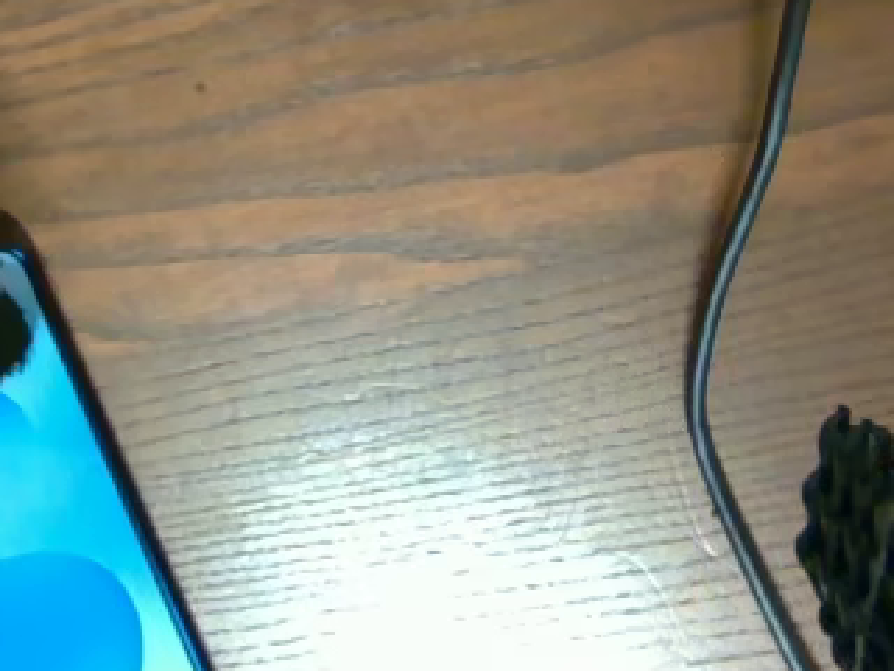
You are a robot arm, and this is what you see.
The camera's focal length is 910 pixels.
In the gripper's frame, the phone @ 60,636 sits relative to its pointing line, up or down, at 137 mm down.
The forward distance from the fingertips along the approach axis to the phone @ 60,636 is 106 mm.
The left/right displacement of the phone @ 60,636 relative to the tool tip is 74 mm to the left.
